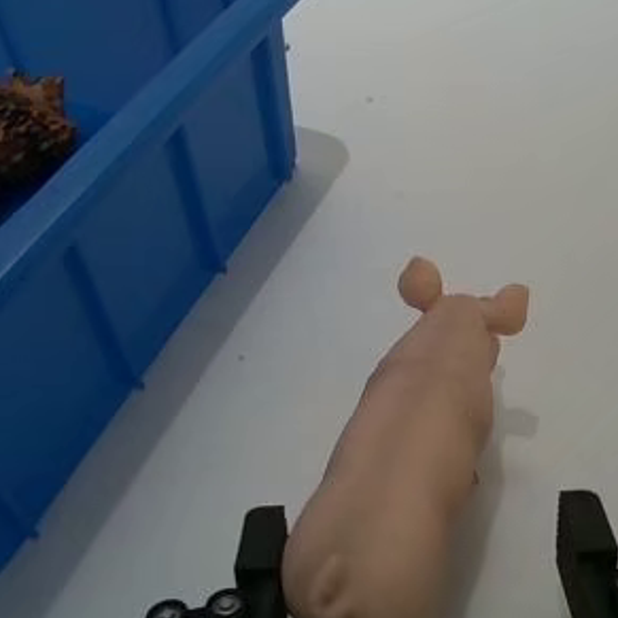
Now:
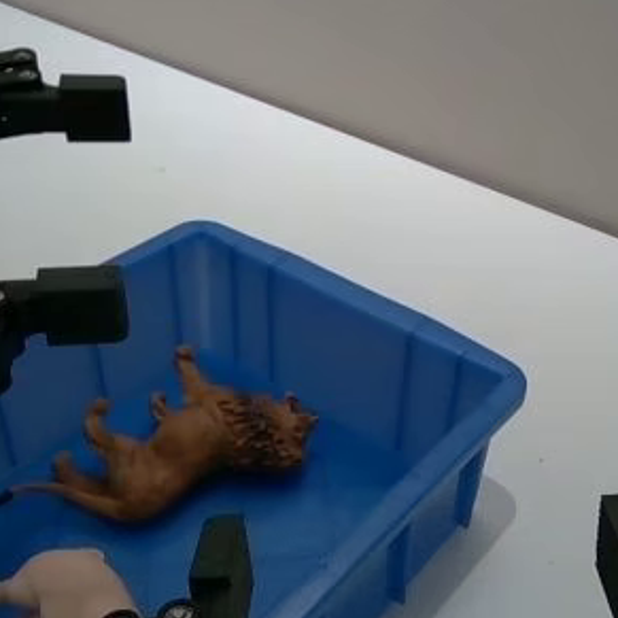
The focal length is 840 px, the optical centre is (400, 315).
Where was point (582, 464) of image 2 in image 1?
[417, 99]
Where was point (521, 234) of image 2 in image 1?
out of view
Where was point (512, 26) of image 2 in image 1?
out of view
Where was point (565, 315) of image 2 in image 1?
out of view
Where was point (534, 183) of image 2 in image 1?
out of view
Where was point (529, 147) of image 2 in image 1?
out of view
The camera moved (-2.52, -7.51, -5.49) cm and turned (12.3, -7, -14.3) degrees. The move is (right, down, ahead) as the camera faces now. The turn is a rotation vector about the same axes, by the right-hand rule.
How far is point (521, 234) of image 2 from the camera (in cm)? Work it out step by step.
In image 1: out of view, so can't triangulate
Depth ≈ 54.6 cm
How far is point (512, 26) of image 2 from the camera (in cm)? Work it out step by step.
In image 1: out of view, so can't triangulate
Depth ≈ 54.4 cm
